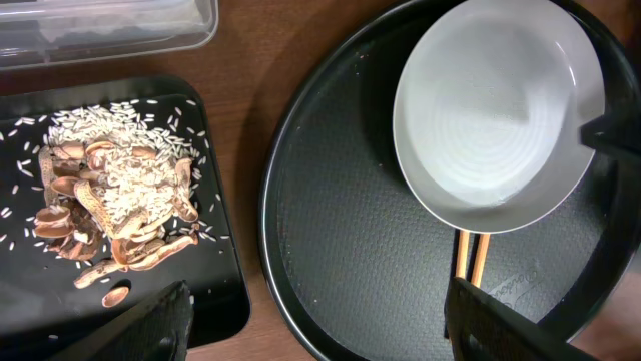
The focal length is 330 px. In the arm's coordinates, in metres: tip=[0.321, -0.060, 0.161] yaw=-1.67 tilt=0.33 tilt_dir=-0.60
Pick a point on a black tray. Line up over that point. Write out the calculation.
Black tray: pixel (47, 309)
Where the gripper would land: (285, 187)
Error right in the image ≈ -0.181 m
Error up in the image ≈ -0.090 m
Image right, in the arm's axes = (cos(yaw), sin(yaw)) = (cos(-1.67), sin(-1.67)) = (-0.099, -0.995)
Image up, in the arm's axes = (-sin(yaw), cos(yaw)) = (0.995, -0.099)
Move = error right × image right + error up × image up = -0.181 × (-0.099, -0.995) + (-0.090) × (0.995, -0.099) = (-0.072, 0.189) m
Target = tip + move = (0.321, -0.060) + (-0.072, 0.189) = (0.249, 0.129) m
Length of the move = √((-0.072)² + 0.189²) = 0.202 m
Lined up to begin with (within 0.02 m)? 0.202 ≥ 0.02, so no
